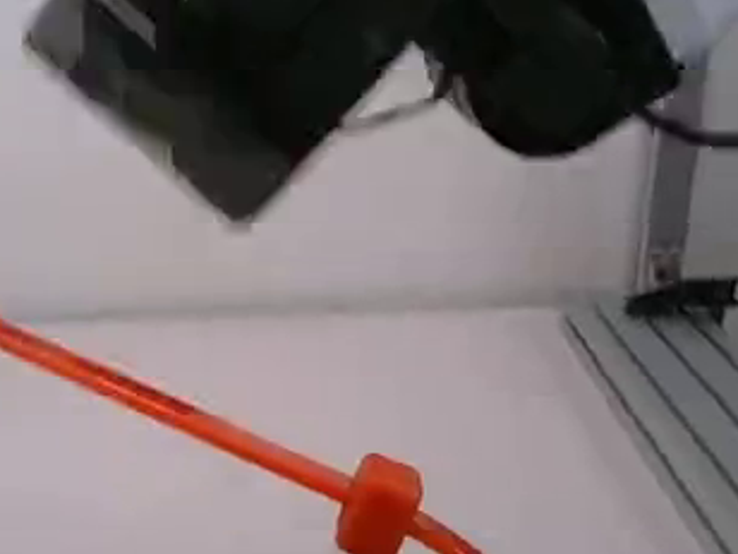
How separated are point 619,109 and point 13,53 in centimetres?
71.9

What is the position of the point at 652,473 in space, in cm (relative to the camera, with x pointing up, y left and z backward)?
(-14.4, -20.7, -68.3)

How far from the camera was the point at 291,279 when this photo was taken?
0.96 metres

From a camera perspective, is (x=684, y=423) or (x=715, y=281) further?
(x=715, y=281)

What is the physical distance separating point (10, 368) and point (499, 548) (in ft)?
1.63

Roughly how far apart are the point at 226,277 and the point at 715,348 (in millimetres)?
474

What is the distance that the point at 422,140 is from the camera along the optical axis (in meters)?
0.92

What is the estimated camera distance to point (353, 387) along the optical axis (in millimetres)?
819

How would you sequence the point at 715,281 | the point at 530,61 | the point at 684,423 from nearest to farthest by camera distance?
the point at 530,61
the point at 684,423
the point at 715,281

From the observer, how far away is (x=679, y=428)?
694mm

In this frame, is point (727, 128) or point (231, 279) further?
point (231, 279)

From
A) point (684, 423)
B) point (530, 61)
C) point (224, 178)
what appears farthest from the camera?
point (684, 423)

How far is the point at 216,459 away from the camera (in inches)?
27.83

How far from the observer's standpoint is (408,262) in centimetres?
96.3

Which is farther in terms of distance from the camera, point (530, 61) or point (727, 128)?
point (727, 128)

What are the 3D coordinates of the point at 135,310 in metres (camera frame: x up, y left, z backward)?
(-0.035, 0.243, -0.968)

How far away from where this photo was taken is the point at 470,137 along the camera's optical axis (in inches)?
36.29

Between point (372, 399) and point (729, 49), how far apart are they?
0.46m

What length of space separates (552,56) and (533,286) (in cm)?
70.3

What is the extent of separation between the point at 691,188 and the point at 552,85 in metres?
0.67

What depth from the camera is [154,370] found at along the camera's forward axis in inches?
33.57

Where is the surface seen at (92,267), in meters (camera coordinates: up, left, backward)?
(0.009, 0.283, -0.950)

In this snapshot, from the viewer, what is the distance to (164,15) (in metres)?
0.23
